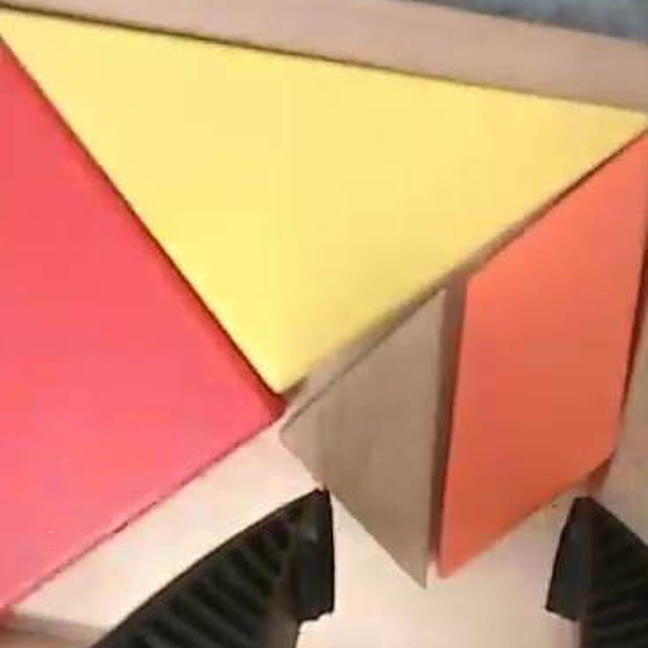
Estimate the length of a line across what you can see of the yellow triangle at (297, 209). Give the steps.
Physical size ≈ 4.7 cm
Edge pixels: (268, 383), (322, 60)
Size in pixels = √((322 − 268)² + (383 − 60)²) = 327 px
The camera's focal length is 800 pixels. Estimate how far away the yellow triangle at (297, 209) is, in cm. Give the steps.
Distance = focal length × physical size ÷ size in pixels = 800 × 4.7 ÷ 327 = 11.5 cm
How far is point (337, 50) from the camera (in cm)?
11.2
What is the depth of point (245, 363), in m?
0.12
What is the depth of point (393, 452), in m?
0.12
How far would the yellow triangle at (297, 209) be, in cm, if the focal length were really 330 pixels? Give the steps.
Distance = focal length × physical size ÷ size in pixels = 330 × 4.7 ÷ 327 = 4.7 cm
